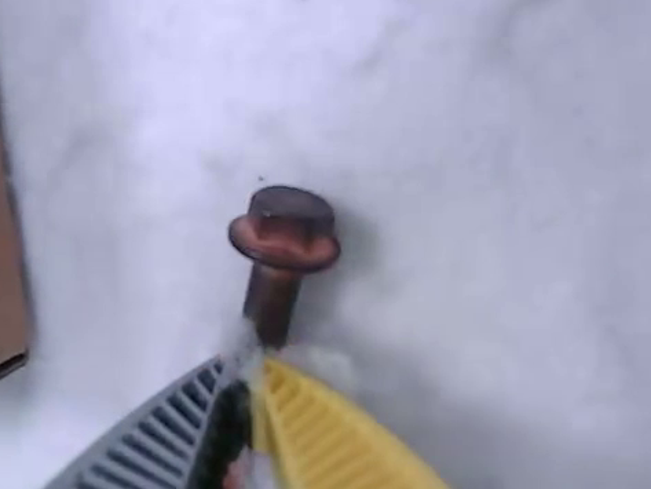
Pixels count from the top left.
### Along the viewing direction, how far away is the spot at (x=589, y=200)?
~4.4 inches.

### is the spot at (x=185, y=448) further away than 2 inches from cam
Yes.

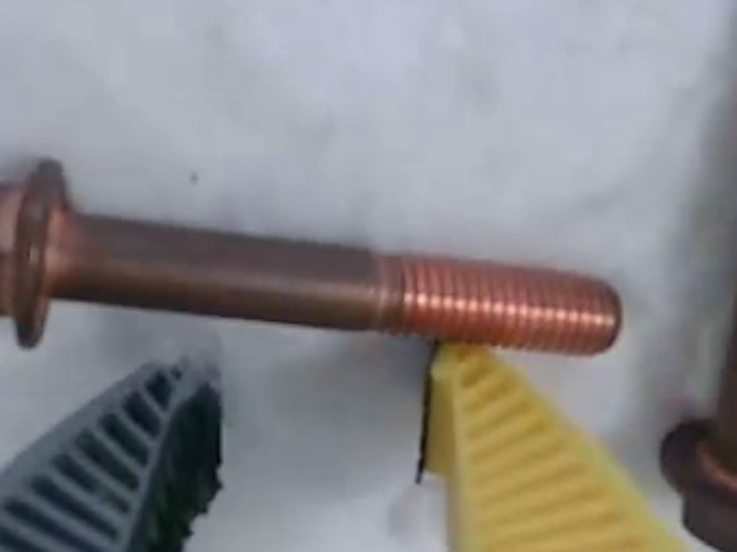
### Along the viewing direction, how far away is the lone bolt at (x=279, y=277)?
~4.5 inches.

### is the spot at (x=107, y=216) further away than 3 inches from cam
Yes.

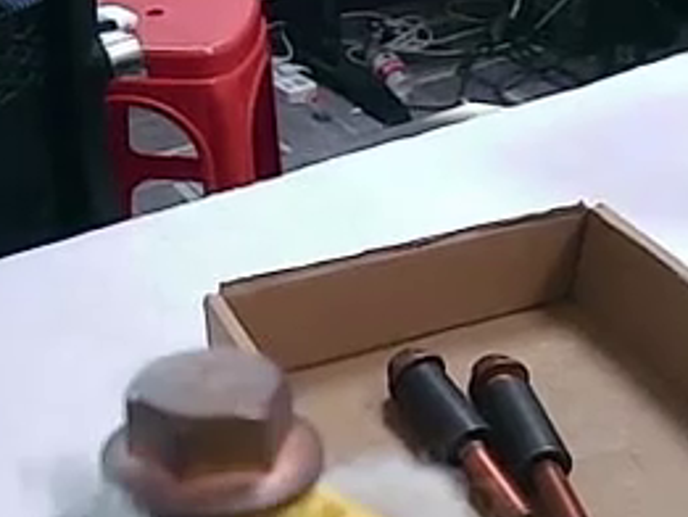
### Along the viewing direction, how far away is the spot at (x=51, y=299)?
~18.4 inches.

### is the spot at (x=22, y=17) further away than 20 inches from cam
Yes.

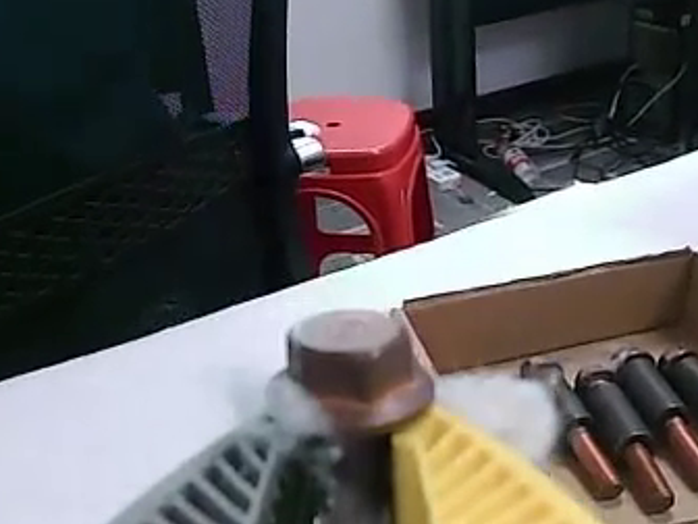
### Along the viewing direction, how far away is the copper bolt at (x=347, y=364)?
~4.5 inches.

### is the spot at (x=25, y=223) further away than 20 inches from cam
Yes.

